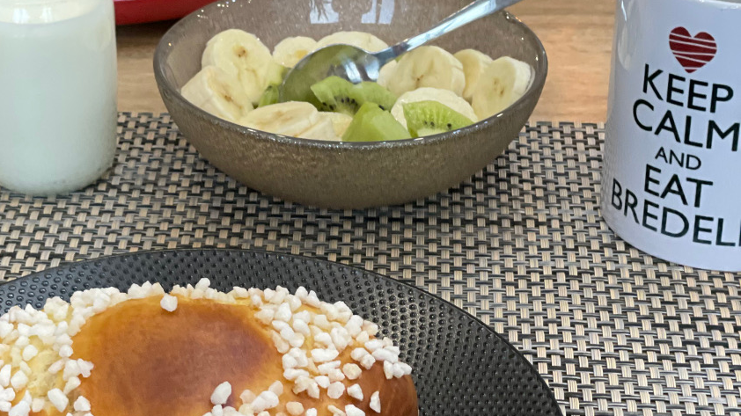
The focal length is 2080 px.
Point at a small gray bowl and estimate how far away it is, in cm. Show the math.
Location: (345, 160)
Opposite edges: (157, 81), (537, 99)
Size in the image = sqrt((537 - 157)**2 + (99 - 81)**2) = 380 px
Real size ~ 14.0 cm
Distance from the camera = focal length * real size / size in the image = 2080 * 14.0 / 380 = 76.6 cm
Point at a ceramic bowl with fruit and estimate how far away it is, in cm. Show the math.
Location: (339, 115)
Opposite edges: (158, 84), (538, 96)
Size in the image = sqrt((538 - 158)**2 + (96 - 84)**2) = 380 px
Real size ~ 14.4 cm
Distance from the camera = focal length * real size / size in the image = 2080 * 14.4 / 380 = 78.8 cm
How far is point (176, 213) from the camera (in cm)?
78.9
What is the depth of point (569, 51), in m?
0.893
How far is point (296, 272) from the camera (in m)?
0.703
